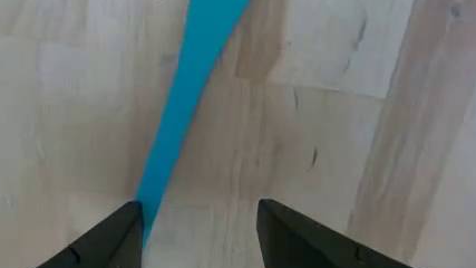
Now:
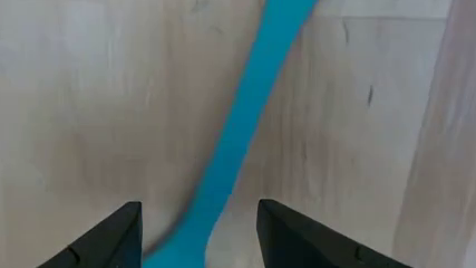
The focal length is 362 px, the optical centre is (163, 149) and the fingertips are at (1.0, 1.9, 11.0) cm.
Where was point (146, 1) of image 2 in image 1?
[117, 51]
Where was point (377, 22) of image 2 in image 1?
[324, 94]
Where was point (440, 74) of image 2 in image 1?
[378, 146]
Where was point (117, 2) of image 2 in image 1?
[91, 49]
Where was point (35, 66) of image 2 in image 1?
[10, 94]
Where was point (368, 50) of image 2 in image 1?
[314, 117]
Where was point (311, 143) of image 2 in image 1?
[258, 193]
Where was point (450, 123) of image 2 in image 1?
[384, 190]
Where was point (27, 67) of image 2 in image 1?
[3, 95]
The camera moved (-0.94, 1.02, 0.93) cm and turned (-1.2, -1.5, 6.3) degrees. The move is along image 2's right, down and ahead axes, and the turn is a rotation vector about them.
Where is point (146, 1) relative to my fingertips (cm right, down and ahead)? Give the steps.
In image 1: (117, 51)
Lens distortion: small
Without the rotation = (117, 51) rotated by (1.2, 1.5, -6.3) degrees = (115, 48)
Parallax in y = 48 − 1 = 47 px
Pixels from centre = 48 − 149 = -101 px
Depth = (focal length × move down − pixels from centre × move ahead) / parallax = (362 × 1.02 − (-101) × 0.93) / 47 = (369.24 − (-93.93)) / 47 = 463.17 / 47 = 9.9 cm
Right of the camera = (x − centre x) × depth / focal length = (146 − 163) × 9.9 / 362 = -0.5 cm
Down from the camera = (y − centre y) × depth / focal length = (1 − 149) × 9.9 / 362 = -4.0 cm
Offset = (right, down, depth) − fingertips = (-0.5, -4.0, 9.9) − (1.0, 1.9, 11.0) = (-1.5, -5.9, -1.1) cm
If I closed now, would that point be between the fingertips? no
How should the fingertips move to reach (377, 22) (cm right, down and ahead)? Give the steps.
In image 1: (324, 94)
Lens distortion: small
Without the rotation = (324, 94) rotated by (1.2, 1.5, -6.3) degrees = (329, 67)
Parallax in x = 329 − 377 = -48 px
Pixels from centre = 329 − 163 = 166 px
Depth = (focal length × move right − pixels from centre × move ahead) / parallax = (362 × (-0.94) − 166 × 0.93) / (-48) = (-340.28 − 154.38) / (-48) = -494.66 / (-48) = 10.3 cm
Right of the camera = (x − centre x) × depth / focal length = (377 − 163) × 10.3 / 362 = 6.1 cm
Down from the camera = (y − centre y) × depth / focal length = (22 − 149) × 10.3 / 362 = -3.6 cm
Offset = (right, down, depth) − fingertips = (6.1, -3.6, 10.3) − (1.0, 1.9, 11.0) = (5.1, -5.5, -0.7) cm
If I closed now, would that point be between the fingertips? no
